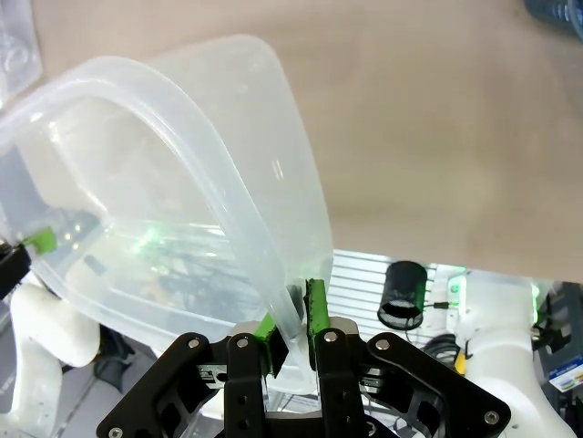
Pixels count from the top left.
Give the depth of point x=505, y=380 relative to the camera. Measure in metres. Just the number. 0.335
Give the depth of point x=414, y=148 relative to the camera. Measure in metres. Just the number. 0.300
Give the depth of point x=492, y=344 relative to the camera. Measure in metres. Just the number. 0.381
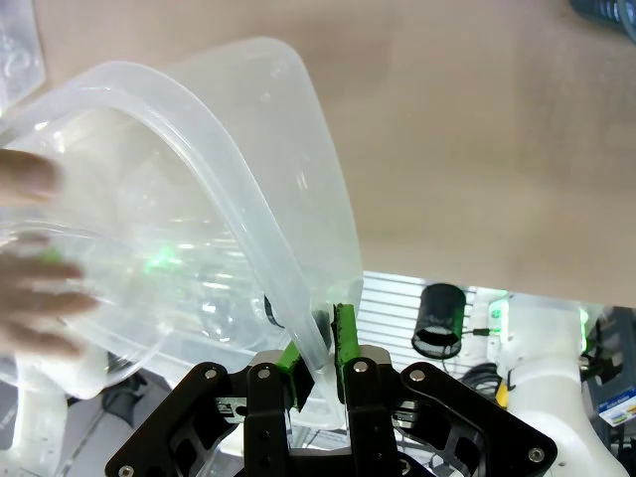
Give the depth of point x=91, y=424 relative to the camera. Measure in metres. Just the number. 2.654
Give the depth of point x=548, y=42 relative to the camera. Measure in metres. Just the number. 0.205
Give the depth of point x=443, y=190 relative to the camera. Measure in metres. Just the number. 0.320
